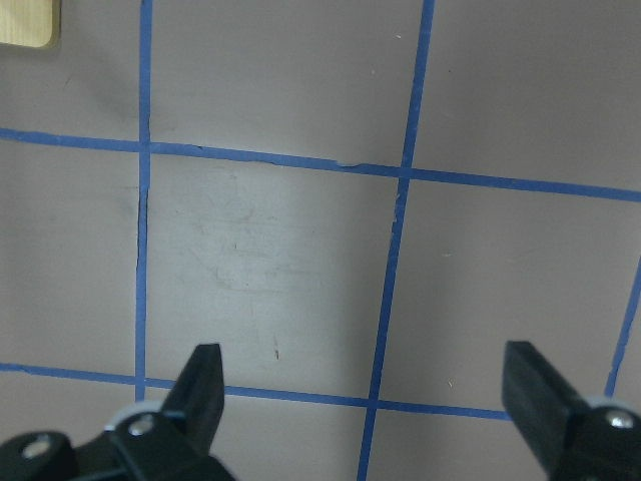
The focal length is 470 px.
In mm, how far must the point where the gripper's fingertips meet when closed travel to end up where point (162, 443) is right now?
80

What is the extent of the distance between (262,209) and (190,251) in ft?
0.266

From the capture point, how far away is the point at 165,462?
0.271 ft

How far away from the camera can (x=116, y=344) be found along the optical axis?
0.471m

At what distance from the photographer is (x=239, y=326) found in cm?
46.6

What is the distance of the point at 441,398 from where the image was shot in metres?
0.482

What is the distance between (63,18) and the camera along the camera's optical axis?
1.325 feet

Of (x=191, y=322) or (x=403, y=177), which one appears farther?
(x=191, y=322)

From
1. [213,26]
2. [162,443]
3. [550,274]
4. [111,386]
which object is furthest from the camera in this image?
[111,386]

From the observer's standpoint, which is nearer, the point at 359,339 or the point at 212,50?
the point at 212,50

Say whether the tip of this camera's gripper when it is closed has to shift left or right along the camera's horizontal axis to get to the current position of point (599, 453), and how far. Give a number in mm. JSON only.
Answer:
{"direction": "right", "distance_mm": 39}

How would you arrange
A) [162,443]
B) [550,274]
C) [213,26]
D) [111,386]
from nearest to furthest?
[162,443] < [213,26] < [550,274] < [111,386]

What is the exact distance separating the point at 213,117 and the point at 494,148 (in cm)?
25.6

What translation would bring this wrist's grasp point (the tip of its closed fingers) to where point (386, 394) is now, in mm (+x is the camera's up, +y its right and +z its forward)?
(-121, 47, 323)

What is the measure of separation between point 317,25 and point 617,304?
1.271 ft

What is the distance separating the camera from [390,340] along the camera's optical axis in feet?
1.537

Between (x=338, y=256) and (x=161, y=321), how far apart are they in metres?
0.187

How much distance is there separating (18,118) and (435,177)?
0.383 metres

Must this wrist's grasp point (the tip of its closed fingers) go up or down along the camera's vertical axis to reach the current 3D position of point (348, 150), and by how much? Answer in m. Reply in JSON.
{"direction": "up", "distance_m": 0.119}

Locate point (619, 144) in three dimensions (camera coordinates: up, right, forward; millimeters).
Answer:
(86, 264, 425)

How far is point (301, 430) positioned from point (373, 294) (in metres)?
0.167

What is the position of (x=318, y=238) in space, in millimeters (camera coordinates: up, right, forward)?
(0, -9, 446)

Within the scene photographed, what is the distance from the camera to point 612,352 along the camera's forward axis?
0.470m

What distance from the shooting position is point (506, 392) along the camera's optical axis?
5.63 inches

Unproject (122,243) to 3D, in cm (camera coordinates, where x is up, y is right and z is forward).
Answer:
(-0.4, -19.7, 44.8)

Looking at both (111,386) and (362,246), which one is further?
(111,386)

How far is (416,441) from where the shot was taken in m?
0.494
